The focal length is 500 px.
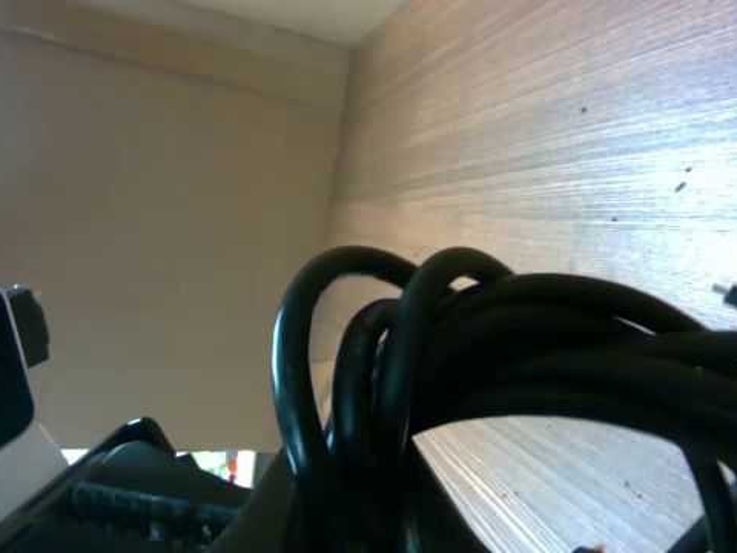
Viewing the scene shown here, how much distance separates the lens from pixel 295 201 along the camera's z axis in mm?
916

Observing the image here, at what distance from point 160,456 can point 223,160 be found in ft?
2.609

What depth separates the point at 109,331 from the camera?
0.861 meters

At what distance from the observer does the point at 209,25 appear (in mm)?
816

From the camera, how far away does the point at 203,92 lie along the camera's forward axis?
835 mm

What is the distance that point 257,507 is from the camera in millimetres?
64

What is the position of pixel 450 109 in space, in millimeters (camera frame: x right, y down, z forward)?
(91, -184, 552)

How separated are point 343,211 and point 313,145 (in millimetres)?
141

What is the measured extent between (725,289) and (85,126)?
875mm

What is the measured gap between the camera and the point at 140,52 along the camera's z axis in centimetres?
79.6

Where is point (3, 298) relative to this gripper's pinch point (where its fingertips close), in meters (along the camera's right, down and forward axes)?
(-0.091, -0.029, 0.030)

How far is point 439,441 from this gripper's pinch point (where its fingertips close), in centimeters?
44.9

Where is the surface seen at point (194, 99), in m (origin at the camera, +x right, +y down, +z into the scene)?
(-0.295, -0.301, 0.833)

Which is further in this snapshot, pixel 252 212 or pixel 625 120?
pixel 252 212

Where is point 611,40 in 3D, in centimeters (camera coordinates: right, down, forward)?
(17.1, -16.5, 35.0)

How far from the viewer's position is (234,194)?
881 mm

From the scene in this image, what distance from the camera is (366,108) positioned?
80.7cm

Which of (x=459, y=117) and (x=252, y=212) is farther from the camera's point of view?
(x=252, y=212)

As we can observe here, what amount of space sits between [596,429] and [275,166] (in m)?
0.710

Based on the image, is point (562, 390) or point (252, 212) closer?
point (562, 390)

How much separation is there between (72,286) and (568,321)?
3.005 feet

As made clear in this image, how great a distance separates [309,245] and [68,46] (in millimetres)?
503

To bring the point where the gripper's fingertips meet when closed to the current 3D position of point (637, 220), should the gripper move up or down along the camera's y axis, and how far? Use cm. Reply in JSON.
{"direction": "up", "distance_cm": 7.0}

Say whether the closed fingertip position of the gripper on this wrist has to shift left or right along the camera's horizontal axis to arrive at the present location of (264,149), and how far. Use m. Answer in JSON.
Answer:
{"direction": "left", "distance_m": 0.182}

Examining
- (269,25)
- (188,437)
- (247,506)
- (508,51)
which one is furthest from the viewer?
(188,437)

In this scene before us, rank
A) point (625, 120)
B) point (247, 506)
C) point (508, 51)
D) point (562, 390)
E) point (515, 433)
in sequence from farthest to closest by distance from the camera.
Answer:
point (508, 51), point (515, 433), point (625, 120), point (562, 390), point (247, 506)

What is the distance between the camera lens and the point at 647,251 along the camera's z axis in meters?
0.312
